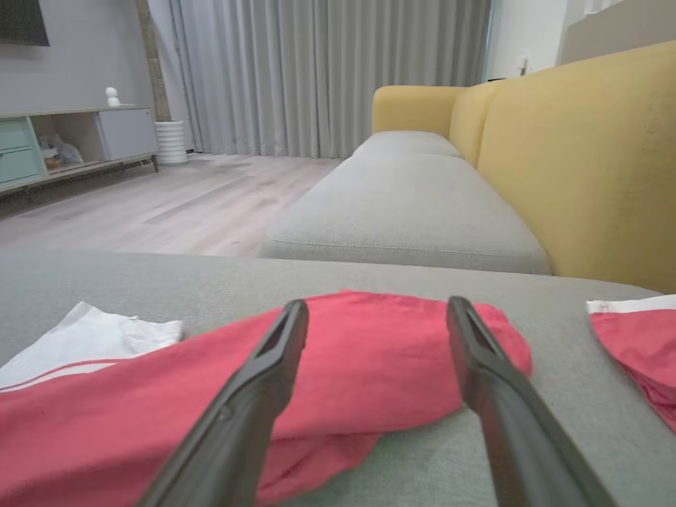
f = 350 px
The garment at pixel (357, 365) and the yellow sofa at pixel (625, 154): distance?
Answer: Just about 52.3 centimeters.
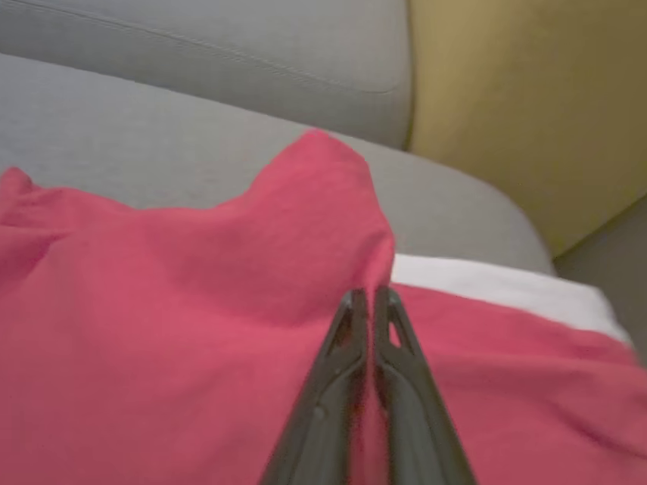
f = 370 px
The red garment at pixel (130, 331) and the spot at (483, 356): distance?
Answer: Just about 16.5 centimeters.
